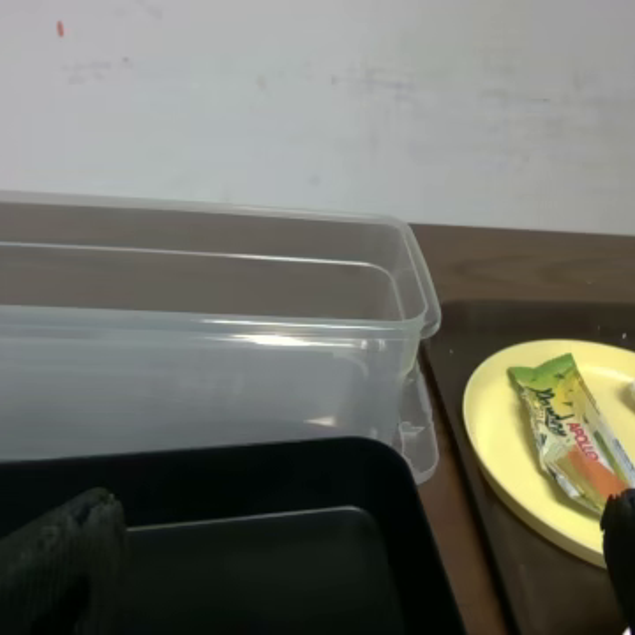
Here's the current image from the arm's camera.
Input: Compare the snack wrapper at 584,461 and the yellow plate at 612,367: which is nearer the fingertips?
[a] the yellow plate [b] the snack wrapper
Output: b
